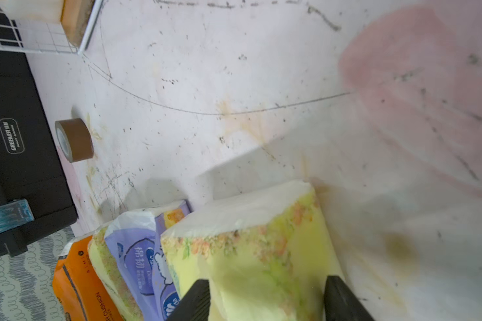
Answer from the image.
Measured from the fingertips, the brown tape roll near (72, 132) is 33.9 centimeters away.
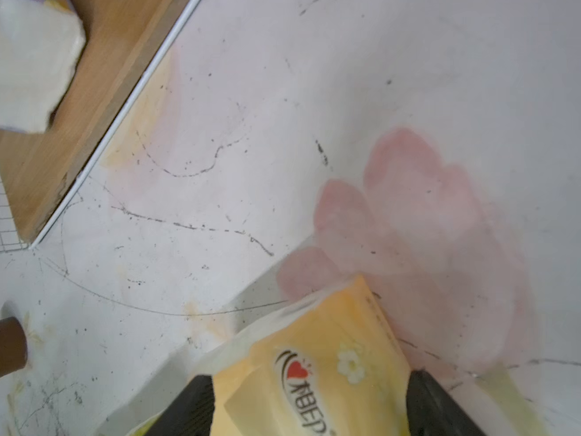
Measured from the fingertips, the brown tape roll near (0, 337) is 39.8 centimeters away.
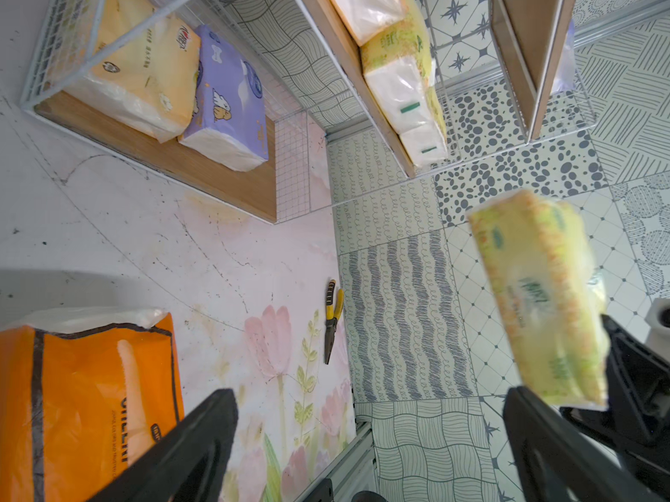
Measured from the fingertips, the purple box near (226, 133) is 34.2 centimeters away.
